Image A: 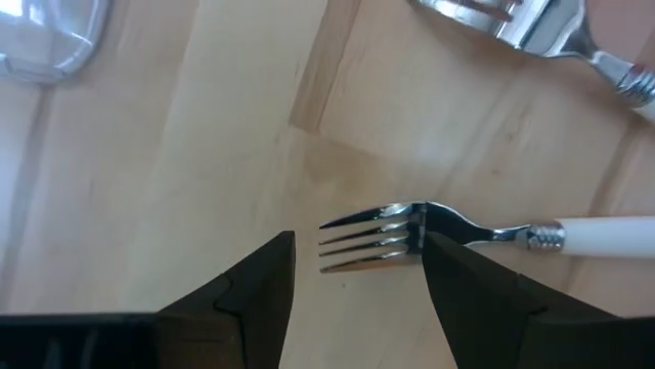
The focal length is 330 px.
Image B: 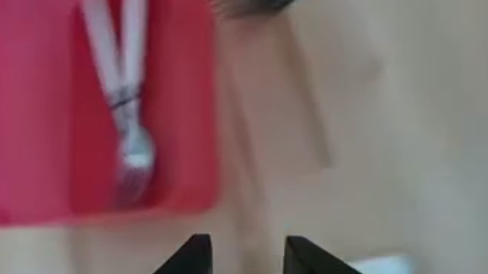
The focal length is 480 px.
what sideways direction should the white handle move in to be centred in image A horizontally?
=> Left.
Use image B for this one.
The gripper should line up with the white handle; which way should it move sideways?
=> Left.
